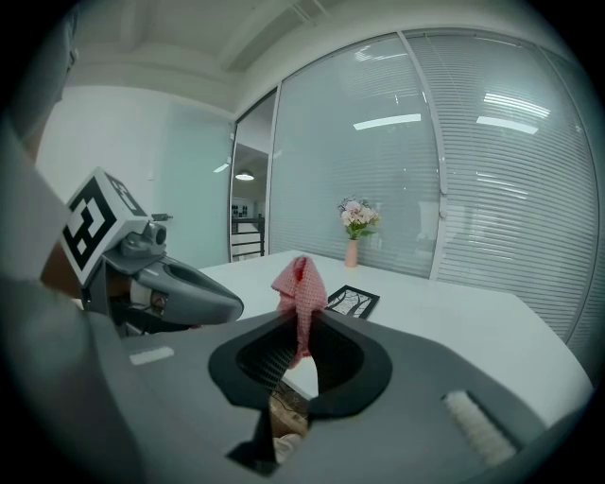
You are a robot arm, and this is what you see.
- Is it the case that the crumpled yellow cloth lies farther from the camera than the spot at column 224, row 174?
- I can't answer that: there isn't a crumpled yellow cloth in the photo.
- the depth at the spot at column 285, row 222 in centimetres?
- 101.1 cm
